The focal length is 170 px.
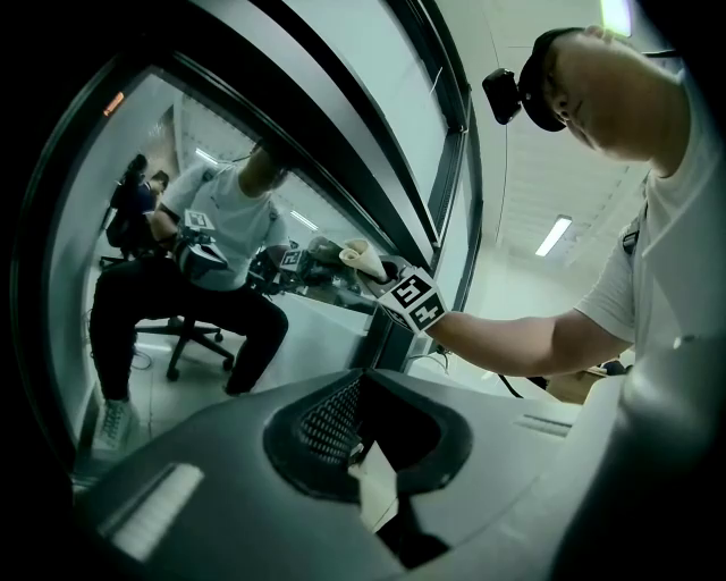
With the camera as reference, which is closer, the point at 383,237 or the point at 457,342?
the point at 457,342

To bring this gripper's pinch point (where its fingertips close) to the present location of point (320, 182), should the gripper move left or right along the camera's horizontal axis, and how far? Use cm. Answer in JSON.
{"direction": "left", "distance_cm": 9.8}

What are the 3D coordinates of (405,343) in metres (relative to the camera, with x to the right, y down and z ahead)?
(0.162, 0.216, 0.632)

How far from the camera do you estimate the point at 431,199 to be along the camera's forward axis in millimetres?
655

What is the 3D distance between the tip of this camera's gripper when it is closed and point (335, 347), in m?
0.772

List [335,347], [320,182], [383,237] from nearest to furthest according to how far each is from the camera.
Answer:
1. [320,182]
2. [383,237]
3. [335,347]

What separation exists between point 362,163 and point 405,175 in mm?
141

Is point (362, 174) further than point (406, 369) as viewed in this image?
No

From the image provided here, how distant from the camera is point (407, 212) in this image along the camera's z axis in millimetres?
383

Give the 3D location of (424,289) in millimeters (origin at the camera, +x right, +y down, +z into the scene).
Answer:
(88, 4, 239)

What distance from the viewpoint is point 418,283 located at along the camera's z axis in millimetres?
256

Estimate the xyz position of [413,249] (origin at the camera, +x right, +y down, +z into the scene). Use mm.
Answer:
(154, -118, 510)

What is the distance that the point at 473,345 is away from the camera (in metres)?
0.267

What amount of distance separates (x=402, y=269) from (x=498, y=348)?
0.233 meters

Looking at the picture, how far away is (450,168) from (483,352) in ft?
2.578

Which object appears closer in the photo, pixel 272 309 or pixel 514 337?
pixel 514 337

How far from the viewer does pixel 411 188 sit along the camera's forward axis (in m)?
0.372

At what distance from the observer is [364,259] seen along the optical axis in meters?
0.314

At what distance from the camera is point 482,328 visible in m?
0.267

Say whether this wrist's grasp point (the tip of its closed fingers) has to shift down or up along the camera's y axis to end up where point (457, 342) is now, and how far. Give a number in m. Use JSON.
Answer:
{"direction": "down", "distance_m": 0.047}

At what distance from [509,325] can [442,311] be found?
0.148m

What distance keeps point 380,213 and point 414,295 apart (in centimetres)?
23.2

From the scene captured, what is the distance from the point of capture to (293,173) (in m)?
0.308

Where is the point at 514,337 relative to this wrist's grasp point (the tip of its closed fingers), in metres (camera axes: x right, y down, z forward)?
(0.260, 0.036, 0.130)

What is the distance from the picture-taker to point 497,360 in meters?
0.249

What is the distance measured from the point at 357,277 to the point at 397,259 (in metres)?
0.095

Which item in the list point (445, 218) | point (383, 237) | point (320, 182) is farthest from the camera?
point (445, 218)
